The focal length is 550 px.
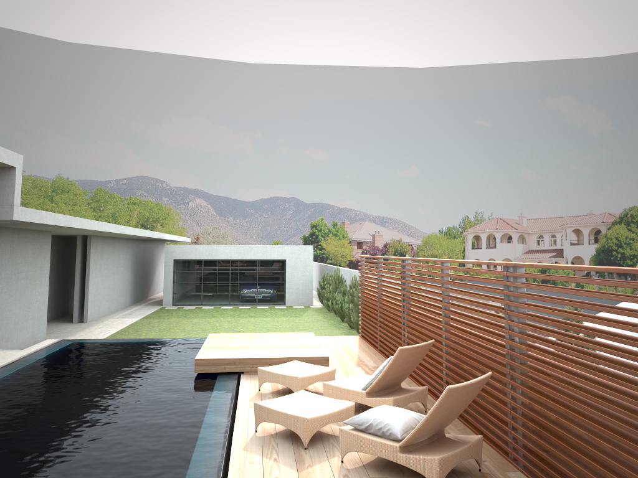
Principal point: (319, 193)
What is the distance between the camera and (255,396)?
22.9 feet

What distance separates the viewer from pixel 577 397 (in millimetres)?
3953

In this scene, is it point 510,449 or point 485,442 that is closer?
point 510,449

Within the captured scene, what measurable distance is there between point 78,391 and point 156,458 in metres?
2.89

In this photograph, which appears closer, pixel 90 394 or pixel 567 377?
pixel 567 377

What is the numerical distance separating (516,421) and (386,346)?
15.8ft

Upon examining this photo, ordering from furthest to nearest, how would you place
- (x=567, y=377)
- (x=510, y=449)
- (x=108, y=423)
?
(x=108, y=423), (x=510, y=449), (x=567, y=377)

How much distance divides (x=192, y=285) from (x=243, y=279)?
7.63 ft

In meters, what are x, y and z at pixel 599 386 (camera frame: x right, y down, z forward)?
(1.82, 1.26, 3.57)

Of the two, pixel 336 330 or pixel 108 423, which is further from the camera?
pixel 336 330

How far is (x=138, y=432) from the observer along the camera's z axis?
5604mm

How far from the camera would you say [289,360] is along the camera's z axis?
27.2 feet

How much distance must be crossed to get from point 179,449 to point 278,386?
250cm

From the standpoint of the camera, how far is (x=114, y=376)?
26.5 feet

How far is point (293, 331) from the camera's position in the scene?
1694 centimetres

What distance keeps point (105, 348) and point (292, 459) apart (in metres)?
6.64

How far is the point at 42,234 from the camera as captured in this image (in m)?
14.7

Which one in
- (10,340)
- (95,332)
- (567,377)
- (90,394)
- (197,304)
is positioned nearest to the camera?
(567,377)

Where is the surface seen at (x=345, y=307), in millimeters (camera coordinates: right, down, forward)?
(927, 4005, 19269)

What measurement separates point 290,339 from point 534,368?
5993 millimetres

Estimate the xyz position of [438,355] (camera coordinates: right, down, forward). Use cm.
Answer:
(150, 204, 688)

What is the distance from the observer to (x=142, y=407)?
6.48 metres

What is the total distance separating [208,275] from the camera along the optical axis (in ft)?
82.9
